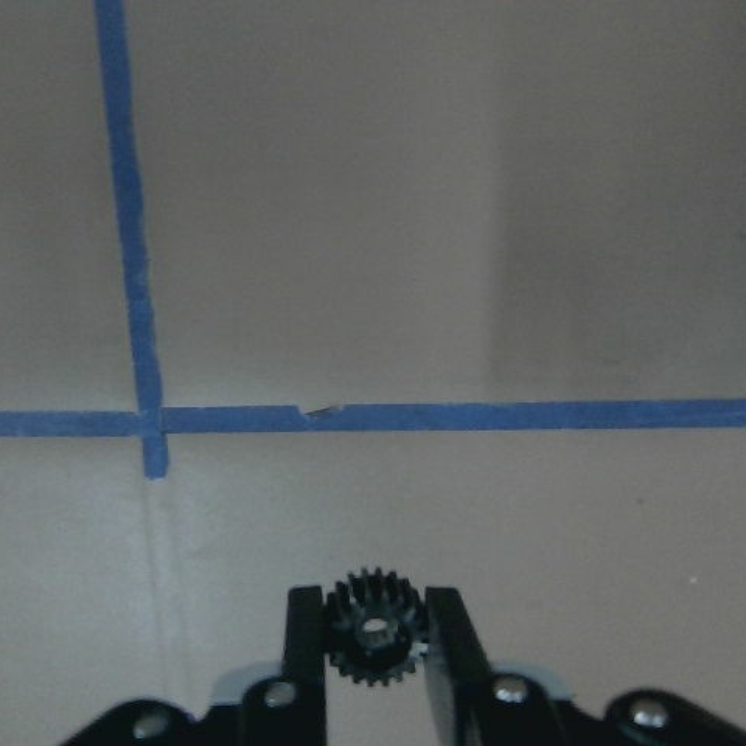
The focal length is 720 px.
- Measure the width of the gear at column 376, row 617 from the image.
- 0.019 meters
